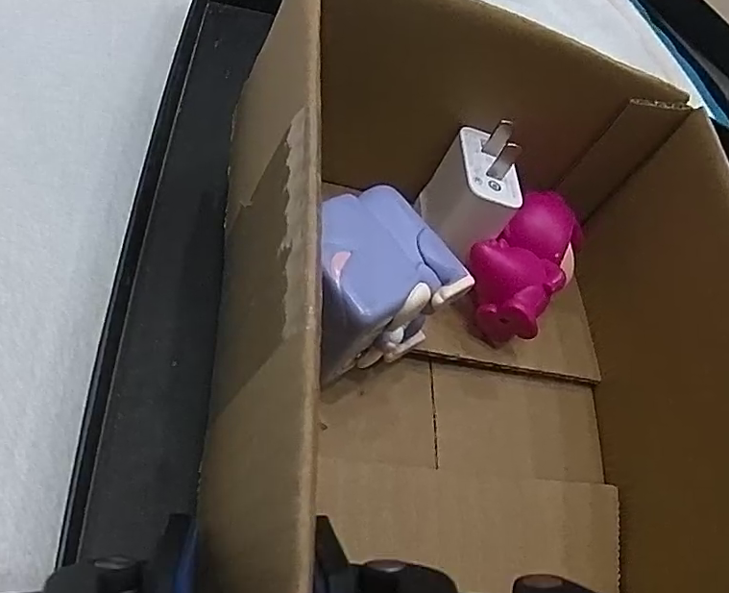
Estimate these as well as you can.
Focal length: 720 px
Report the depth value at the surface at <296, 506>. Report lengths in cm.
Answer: 11.8 cm
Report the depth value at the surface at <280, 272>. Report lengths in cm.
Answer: 15.3 cm
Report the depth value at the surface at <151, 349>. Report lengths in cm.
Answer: 22.1 cm
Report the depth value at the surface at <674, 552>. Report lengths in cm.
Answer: 20.5 cm
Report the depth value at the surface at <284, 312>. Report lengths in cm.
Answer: 14.6 cm
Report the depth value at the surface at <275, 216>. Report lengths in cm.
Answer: 16.6 cm
